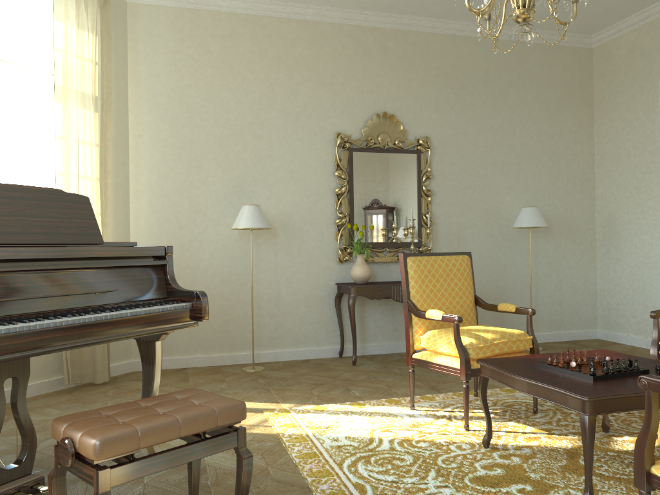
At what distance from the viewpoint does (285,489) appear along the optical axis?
268 centimetres

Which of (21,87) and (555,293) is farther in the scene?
(555,293)

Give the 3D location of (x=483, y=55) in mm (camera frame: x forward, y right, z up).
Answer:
(6465, 1731, 2169)

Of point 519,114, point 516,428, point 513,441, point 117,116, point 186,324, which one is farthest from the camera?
point 519,114

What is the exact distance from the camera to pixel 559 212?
6737mm

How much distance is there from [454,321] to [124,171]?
3461mm

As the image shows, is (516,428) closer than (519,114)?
Yes

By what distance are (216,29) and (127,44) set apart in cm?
86

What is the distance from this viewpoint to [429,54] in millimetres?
6281

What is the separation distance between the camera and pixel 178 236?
5520 mm

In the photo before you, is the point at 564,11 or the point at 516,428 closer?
the point at 516,428

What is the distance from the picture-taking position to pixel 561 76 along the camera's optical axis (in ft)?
22.2

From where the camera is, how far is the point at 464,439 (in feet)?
10.9

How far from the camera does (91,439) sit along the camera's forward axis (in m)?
1.76

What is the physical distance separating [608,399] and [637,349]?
435 centimetres

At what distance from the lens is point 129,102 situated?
540 centimetres

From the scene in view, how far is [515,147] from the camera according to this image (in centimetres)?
658

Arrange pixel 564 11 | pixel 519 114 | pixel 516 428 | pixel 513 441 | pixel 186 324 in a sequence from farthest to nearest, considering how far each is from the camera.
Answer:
pixel 519 114
pixel 564 11
pixel 516 428
pixel 513 441
pixel 186 324

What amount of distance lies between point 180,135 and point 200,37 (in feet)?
3.25

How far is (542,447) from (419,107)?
4.06 meters

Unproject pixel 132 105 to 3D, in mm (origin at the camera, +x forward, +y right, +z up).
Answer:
(5413, -1871, 1346)

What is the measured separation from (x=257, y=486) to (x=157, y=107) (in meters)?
3.93

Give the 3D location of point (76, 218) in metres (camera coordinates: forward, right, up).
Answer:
(2.77, -1.23, 0.14)
